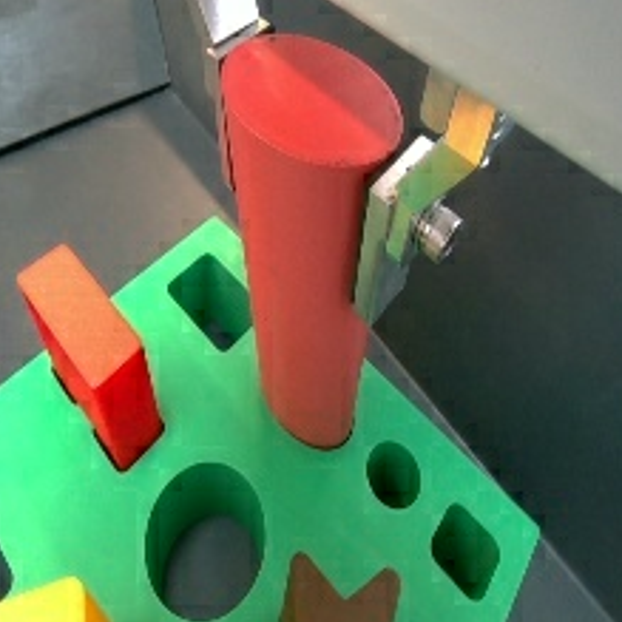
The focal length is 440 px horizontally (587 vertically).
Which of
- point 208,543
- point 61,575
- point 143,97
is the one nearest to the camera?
point 61,575

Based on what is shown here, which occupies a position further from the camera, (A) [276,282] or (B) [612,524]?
(B) [612,524]

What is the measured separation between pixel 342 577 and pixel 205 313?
0.549ft

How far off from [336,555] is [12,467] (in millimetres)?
152

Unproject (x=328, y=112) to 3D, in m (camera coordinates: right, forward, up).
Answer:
(0.005, 0.126, 0.042)

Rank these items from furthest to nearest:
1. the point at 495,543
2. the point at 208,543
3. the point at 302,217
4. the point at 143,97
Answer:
the point at 143,97 > the point at 208,543 > the point at 495,543 > the point at 302,217

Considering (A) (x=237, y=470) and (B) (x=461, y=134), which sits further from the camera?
(A) (x=237, y=470)

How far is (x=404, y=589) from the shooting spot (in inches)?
7.59

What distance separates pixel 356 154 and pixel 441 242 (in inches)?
1.10

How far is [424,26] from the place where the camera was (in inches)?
2.98

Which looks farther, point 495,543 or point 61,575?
point 495,543

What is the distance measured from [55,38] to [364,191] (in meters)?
0.40

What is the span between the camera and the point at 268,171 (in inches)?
4.72

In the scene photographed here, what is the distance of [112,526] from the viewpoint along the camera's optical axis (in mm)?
190

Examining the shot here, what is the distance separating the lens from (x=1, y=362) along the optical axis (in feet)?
0.91

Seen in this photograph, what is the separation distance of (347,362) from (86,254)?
0.808ft

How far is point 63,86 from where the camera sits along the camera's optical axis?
0.40 m

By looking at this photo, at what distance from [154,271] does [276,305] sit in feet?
0.47

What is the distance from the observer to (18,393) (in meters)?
0.21

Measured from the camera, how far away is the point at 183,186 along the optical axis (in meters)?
0.38

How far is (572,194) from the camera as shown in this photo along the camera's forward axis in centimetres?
22.5

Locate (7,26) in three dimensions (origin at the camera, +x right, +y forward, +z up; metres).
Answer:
(-0.268, 0.372, 0.188)

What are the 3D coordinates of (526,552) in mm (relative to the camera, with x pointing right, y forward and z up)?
(99, 207, -83)
